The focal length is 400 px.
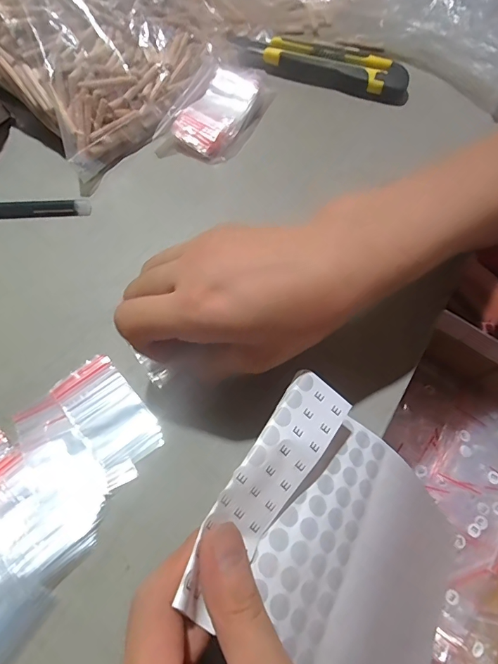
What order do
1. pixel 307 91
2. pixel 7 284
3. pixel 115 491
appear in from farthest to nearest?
pixel 307 91
pixel 7 284
pixel 115 491

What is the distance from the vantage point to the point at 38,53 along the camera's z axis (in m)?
0.321

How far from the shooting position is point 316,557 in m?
0.195

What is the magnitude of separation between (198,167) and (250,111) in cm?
7.3

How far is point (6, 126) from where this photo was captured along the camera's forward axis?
382mm

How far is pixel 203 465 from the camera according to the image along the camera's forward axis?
23.7 cm

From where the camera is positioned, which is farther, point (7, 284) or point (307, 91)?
point (307, 91)

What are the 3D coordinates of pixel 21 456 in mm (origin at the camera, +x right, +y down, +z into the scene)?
(-135, 74, 237)

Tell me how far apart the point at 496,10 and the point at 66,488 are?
0.552 metres

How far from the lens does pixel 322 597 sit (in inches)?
7.53

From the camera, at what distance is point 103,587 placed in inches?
8.27

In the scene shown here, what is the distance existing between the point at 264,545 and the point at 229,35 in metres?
0.469

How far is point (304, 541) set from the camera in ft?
0.642

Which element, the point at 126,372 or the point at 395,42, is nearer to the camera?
the point at 126,372

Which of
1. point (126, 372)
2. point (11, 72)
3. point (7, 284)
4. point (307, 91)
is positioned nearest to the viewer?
point (126, 372)

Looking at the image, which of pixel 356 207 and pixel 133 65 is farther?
pixel 133 65

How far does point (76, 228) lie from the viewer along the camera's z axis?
32.3 cm

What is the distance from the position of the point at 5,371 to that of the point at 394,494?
0.262 meters

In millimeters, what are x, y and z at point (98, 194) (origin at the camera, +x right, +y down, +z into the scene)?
(-126, -116, 336)

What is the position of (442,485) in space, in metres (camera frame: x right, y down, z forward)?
(0.162, 0.129, 0.335)

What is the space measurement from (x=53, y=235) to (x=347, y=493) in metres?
0.286

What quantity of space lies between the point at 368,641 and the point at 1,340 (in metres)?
0.291

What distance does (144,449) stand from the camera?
24.2 centimetres
